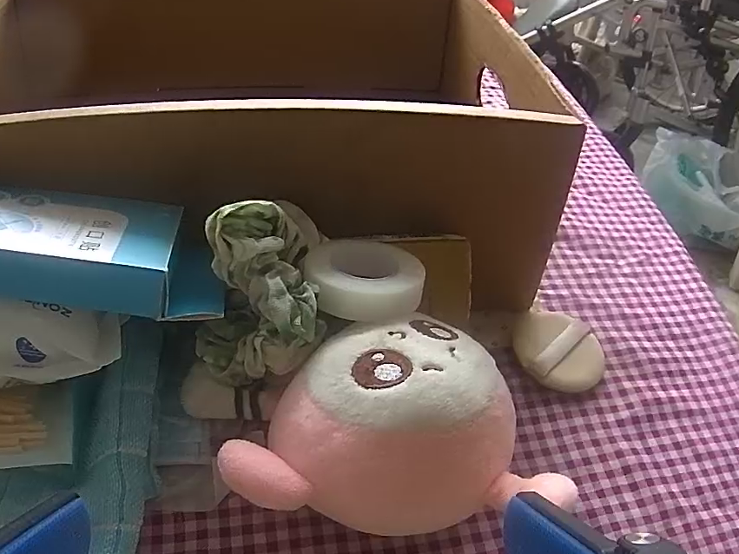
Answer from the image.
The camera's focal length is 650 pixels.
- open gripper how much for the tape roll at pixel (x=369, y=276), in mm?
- 44 mm
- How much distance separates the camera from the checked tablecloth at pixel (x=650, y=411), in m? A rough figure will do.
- 0.29 m
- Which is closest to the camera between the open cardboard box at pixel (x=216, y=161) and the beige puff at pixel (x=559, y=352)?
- The open cardboard box
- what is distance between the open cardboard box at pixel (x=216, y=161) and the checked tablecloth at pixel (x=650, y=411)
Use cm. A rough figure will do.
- 24 cm
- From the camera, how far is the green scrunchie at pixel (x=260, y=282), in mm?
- 231 mm
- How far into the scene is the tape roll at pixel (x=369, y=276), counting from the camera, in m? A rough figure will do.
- 0.26 m
